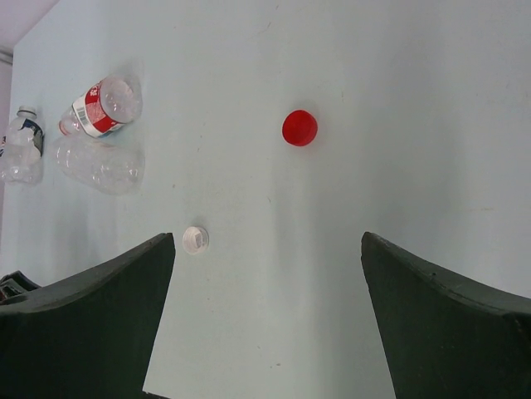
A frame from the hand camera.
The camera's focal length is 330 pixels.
In the camera's view, should the gripper head right or left to get from the red cap at (299, 128) to the white cap at (197, 239)?
Left
Would pushing the red cap at (299, 128) to the left, as seen from the camera, move it toward the white cap at (197, 239)?
Yes
